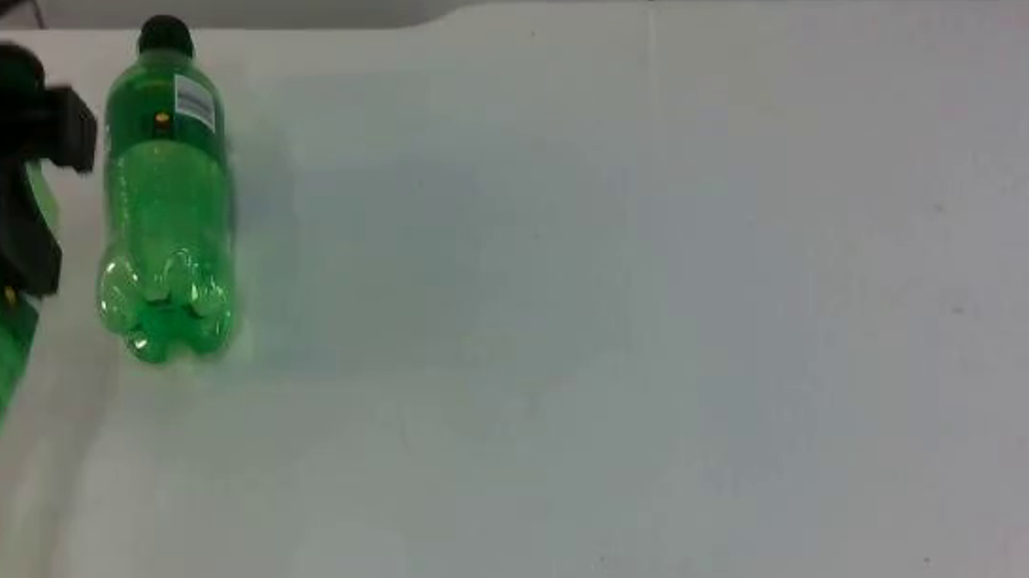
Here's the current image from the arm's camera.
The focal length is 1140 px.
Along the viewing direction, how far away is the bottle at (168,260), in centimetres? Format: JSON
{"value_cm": 51.5}
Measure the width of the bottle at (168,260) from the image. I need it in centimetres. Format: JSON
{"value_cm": 6.0}
